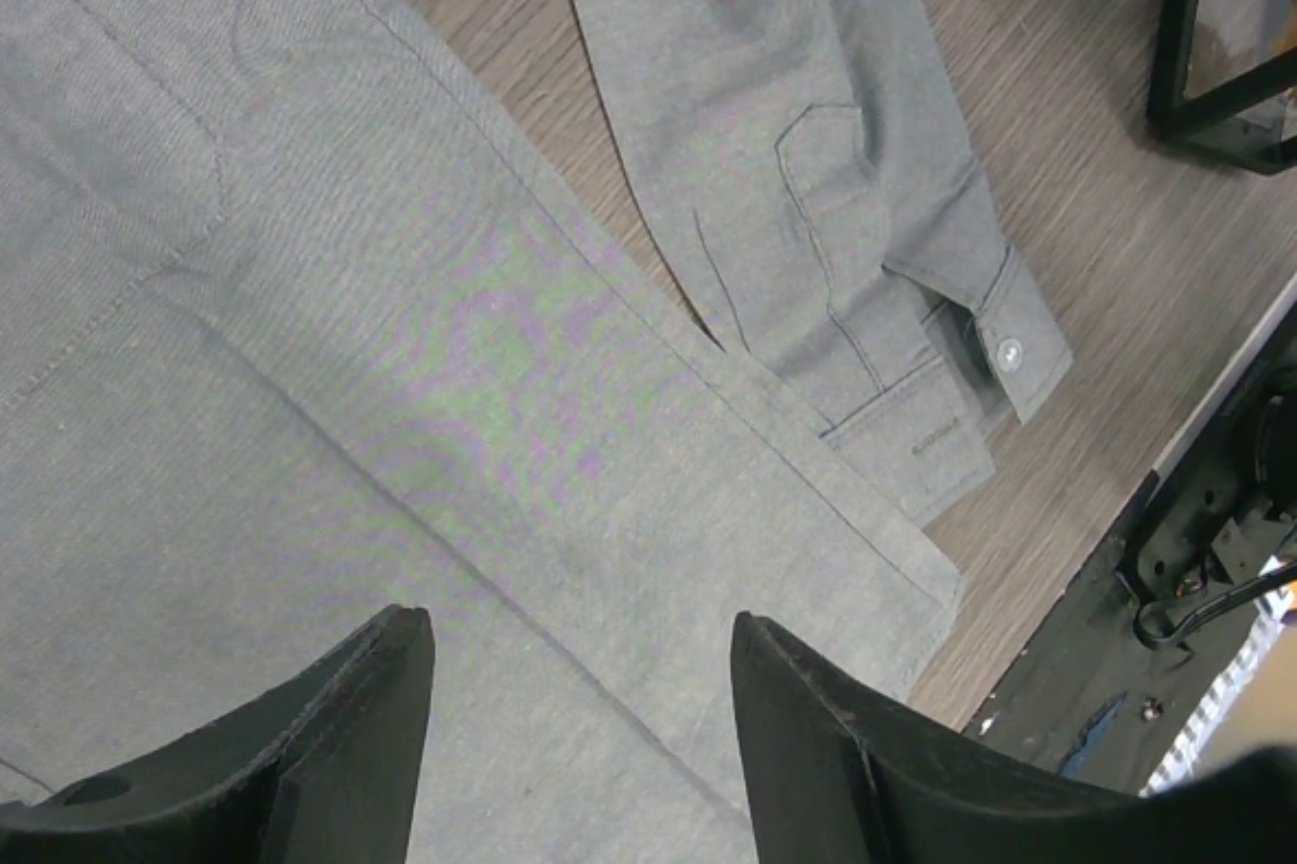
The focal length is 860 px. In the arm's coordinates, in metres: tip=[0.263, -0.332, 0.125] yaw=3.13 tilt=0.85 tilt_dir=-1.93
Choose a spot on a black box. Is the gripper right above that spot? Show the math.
Black box: at (1232, 82)
Going straight down, the gripper lands at: (446, 554)
Gap right in the picture: about 0.279 m
Gap up in the picture: about 0.162 m
Picture right, in the arm's axes = (cos(yaw), sin(yaw)) = (cos(3.13), sin(3.13)) = (-1.000, 0.012)
Picture up, in the arm's axes = (-sin(yaw), cos(yaw)) = (-0.012, -1.000)
Move = gap right * picture right + gap up * picture up = 0.279 * (-1.000, 0.012) + 0.162 * (-0.012, -1.000) = (-0.281, -0.159) m
New position = tip + move = (0.263, -0.332) + (-0.281, -0.159) = (-0.018, -0.491) m
Length of the move = sqrt((-0.281)^2 + (-0.159)^2) = 0.323 m
Lined up (within 0.02 m)? 0.323 >= 0.02, so no
